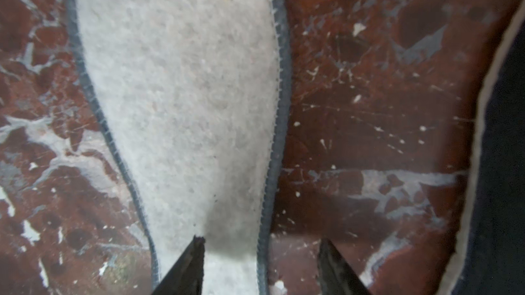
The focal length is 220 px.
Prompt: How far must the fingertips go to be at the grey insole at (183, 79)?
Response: 0.074 m.

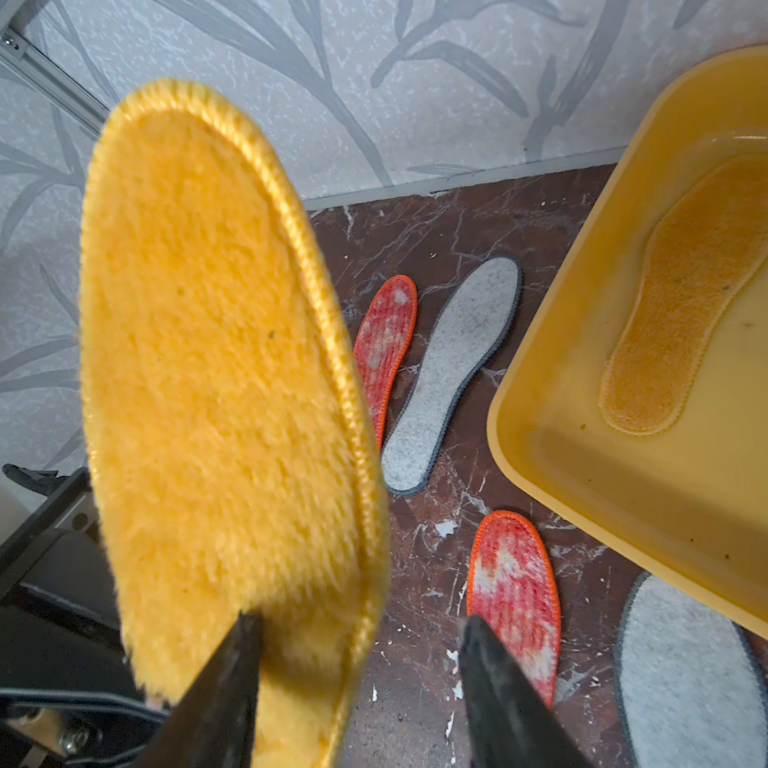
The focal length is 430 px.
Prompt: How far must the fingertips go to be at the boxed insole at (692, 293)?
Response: 0.387 m.

